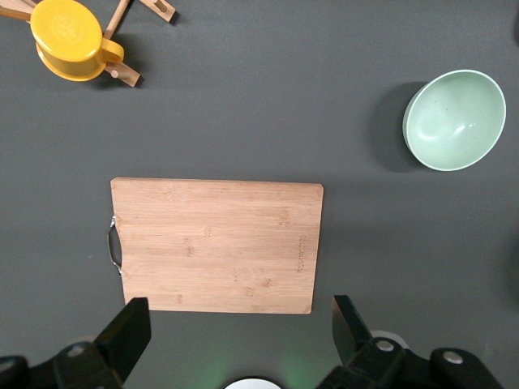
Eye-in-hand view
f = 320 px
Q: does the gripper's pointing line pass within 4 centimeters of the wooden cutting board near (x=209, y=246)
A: no
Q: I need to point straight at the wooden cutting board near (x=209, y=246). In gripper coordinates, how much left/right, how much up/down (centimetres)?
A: 7.6 centimeters left; 4.9 centimeters down
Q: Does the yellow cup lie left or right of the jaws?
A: left
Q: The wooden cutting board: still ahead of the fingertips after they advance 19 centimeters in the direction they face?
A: yes
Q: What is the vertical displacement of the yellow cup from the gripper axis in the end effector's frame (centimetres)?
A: 21.1 centimeters up
